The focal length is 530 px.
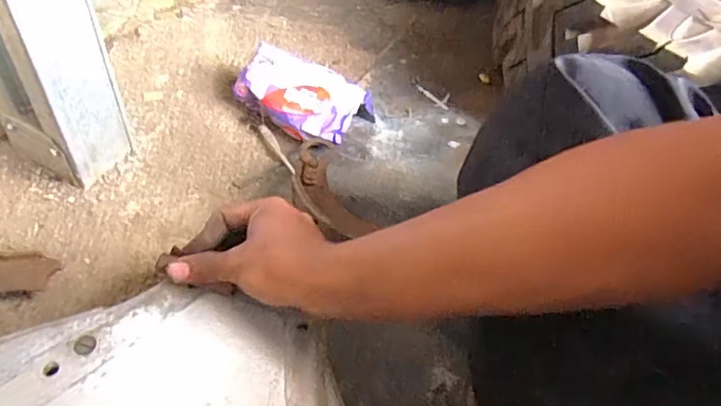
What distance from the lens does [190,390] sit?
36.3cm

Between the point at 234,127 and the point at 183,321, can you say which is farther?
the point at 234,127

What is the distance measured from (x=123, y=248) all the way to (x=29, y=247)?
0.09 meters

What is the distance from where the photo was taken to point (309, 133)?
0.65 m

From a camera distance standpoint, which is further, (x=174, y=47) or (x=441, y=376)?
(x=174, y=47)

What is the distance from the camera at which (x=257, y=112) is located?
688 mm

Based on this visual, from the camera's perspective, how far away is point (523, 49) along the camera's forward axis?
0.68 m

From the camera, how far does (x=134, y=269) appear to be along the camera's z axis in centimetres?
52.4

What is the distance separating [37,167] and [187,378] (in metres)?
0.37

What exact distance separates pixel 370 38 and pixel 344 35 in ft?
0.14

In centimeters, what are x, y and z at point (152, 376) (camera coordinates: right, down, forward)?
(-14.3, 11.9, 36.6)

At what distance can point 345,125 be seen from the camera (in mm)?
654

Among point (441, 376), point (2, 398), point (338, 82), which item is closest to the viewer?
point (2, 398)

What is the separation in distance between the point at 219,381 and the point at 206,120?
0.40 metres

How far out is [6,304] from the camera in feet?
1.59

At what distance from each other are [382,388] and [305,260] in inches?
6.76

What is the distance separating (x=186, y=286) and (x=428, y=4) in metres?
0.68

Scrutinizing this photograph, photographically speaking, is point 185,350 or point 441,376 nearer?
point 185,350

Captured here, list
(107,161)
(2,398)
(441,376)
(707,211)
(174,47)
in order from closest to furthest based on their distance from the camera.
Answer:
(707,211)
(2,398)
(441,376)
(107,161)
(174,47)

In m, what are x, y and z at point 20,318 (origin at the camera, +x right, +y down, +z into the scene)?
(-0.307, 0.104, 0.482)

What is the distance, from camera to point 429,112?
733mm

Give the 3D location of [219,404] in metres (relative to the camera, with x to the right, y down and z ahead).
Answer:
(-0.095, 0.136, 0.360)

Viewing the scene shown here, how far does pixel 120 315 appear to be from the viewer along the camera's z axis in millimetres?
390
